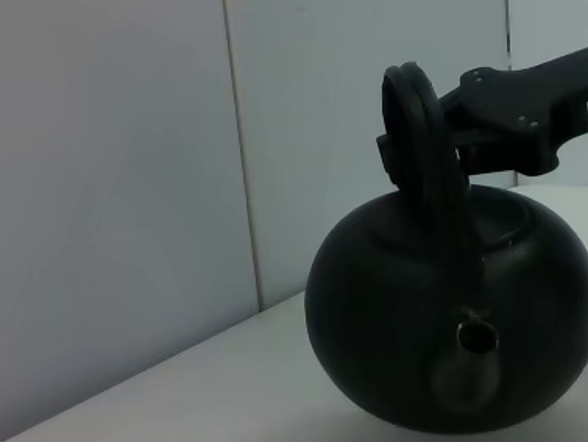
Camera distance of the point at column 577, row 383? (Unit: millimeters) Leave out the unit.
514
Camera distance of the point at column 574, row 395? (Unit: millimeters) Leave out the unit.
499
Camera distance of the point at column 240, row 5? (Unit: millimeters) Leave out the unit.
651
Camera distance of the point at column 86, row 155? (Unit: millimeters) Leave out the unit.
564
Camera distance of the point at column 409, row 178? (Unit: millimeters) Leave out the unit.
390
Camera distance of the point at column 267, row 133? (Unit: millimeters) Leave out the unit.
687
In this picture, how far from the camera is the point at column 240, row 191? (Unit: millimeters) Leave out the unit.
671
